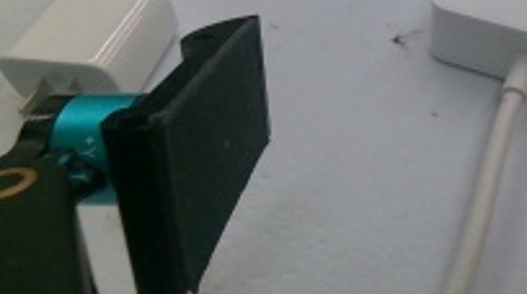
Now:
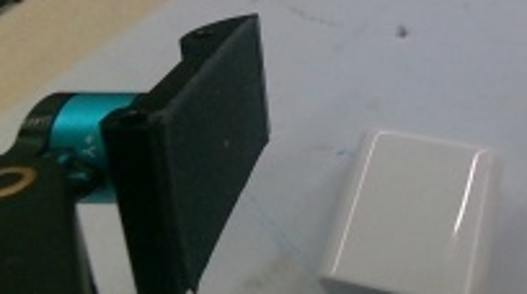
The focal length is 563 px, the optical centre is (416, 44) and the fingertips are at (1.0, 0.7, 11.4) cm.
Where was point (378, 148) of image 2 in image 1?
out of view
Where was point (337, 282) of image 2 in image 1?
[10, 61]
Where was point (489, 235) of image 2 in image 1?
[139, 38]
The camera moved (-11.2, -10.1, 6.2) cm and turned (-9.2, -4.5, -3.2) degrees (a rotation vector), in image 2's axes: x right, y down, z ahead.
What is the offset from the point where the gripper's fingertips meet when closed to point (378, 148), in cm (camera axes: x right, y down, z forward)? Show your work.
Same point in image 1: out of view, so can't triangulate
Depth by eye ≈ 17.7 cm
Right of the camera = (x − centre x) × depth / focal length = (378 − 416) × 17.7 / 563 = -1.2 cm
Down from the camera = (y − centre y) × depth / focal length = (148 − 44) × 17.7 / 563 = 3.3 cm
Offset = (right, down, depth) − fingertips = (-1.2, 3.3, 17.7) − (1.0, 0.7, 11.4) = (-2.2, 2.6, 6.3) cm
If I closed now, would that point be between the fingertips? no
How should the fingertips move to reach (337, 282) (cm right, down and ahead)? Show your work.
Same point in image 1: (10, 61)
Lens distortion: small
Without the rotation = (10, 61) rotated by (9.2, 4.5, 3.2) degrees = (72, -49)
Disparity in y = -49 − 282 = -331 px
Pixels from centre = -49 − 44 = -93 px
Depth = (focal length × move down − pixels from centre × move ahead) / disparity = (563 × (-10.1) − (-93) × 6.2) / (-331) = (-5686.3 − (-576.6)) / (-331) = -5109.7 / (-331) = 15.4 cm
Right of the camera = (x − centre x) × depth / focal length = (337 − 416) × 15.4 / 563 = -2.2 cm
Down from the camera = (y − centre y) × depth / focal length = (282 − 44) × 15.4 / 563 = 6.5 cm
Offset = (right, down, depth) − fingertips = (-2.2, 6.5, 15.4) − (1.0, 0.7, 11.4) = (-3.2, 5.8, 4.0) cm
If I closed now, would that point be between the fingertips? no
